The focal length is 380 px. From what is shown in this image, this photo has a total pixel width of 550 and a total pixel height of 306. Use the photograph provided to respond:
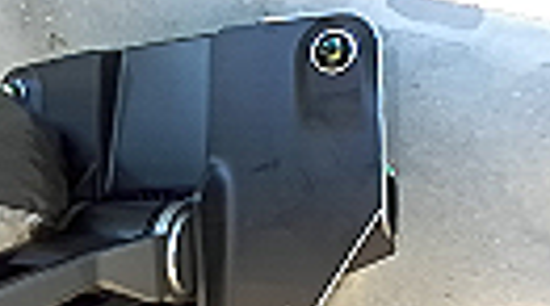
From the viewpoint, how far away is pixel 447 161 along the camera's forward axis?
2.216 feet

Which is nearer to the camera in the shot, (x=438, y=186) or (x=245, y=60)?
(x=245, y=60)

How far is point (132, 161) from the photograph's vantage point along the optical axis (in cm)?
56.0

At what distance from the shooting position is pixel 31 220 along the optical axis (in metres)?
0.411

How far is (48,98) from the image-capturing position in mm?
590

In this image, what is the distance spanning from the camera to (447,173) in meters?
0.676

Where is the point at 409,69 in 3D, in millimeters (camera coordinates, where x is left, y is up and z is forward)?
(-235, 148, 687)

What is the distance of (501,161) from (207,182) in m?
0.494

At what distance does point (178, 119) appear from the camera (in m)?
0.553

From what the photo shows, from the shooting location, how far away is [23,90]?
60.1cm

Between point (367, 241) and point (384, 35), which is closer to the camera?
point (367, 241)

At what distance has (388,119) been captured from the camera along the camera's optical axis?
0.700 m

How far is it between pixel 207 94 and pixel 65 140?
0.784 ft

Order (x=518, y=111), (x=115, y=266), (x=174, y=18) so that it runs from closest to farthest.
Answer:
(x=115, y=266) → (x=518, y=111) → (x=174, y=18)

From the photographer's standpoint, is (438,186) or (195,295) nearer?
(195,295)

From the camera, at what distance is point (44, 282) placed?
0.301 m

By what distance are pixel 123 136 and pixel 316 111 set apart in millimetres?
304

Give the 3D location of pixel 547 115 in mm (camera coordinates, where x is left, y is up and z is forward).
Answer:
(-434, 60, 630)

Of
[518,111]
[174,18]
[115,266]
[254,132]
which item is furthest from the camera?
[174,18]

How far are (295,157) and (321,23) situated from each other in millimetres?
161

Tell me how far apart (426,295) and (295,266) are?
372 mm

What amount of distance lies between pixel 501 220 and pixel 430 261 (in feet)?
0.447

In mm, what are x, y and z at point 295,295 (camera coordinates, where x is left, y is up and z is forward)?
(-25, -169, 445)
